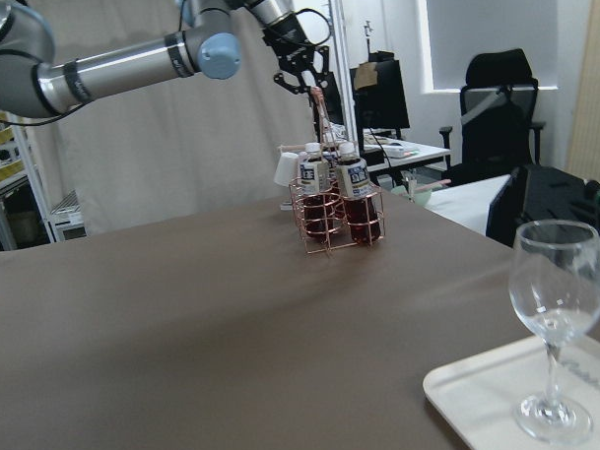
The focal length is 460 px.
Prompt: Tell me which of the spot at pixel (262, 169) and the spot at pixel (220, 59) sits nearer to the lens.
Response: the spot at pixel (220, 59)

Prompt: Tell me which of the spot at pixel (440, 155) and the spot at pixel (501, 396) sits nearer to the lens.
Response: the spot at pixel (501, 396)

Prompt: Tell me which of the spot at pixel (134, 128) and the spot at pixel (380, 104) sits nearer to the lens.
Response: the spot at pixel (134, 128)

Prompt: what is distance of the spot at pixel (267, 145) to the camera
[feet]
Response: roughly 6.7 ft

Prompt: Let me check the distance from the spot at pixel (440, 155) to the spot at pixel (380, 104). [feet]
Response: roughly 1.3 ft

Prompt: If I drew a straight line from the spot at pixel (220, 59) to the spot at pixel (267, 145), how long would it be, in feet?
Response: roughly 4.3 ft

